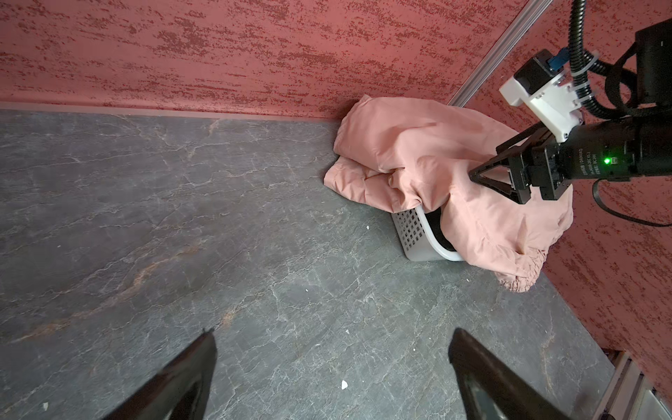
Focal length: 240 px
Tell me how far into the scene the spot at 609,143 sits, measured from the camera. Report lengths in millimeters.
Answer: roughly 235 mm
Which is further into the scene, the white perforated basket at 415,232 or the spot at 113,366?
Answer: the white perforated basket at 415,232
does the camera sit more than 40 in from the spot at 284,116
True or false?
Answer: false
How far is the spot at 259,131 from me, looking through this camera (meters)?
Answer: roughly 0.487 m
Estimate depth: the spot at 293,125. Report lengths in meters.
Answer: roughly 0.536 m
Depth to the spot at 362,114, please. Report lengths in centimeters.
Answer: roughly 48.0 cm
